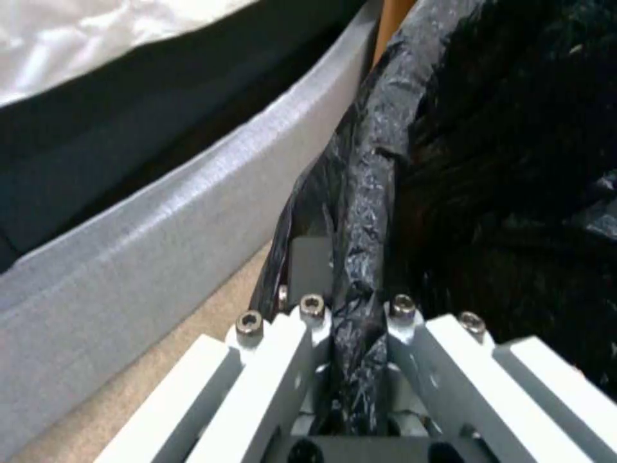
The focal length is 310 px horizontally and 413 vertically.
which is deeper pixel column 78, row 101 or pixel column 601, row 334
Tell me briefly.
Pixel column 78, row 101 is the more distant one.
Tell me whether pixel column 225, row 81 is closer to the camera than pixel column 222, row 294. (yes/no)
yes
Which lies at a shorter distance from the camera: pixel column 40, row 60 or pixel column 447, row 172? Tell me briefly.
Pretty sure it's pixel column 447, row 172.
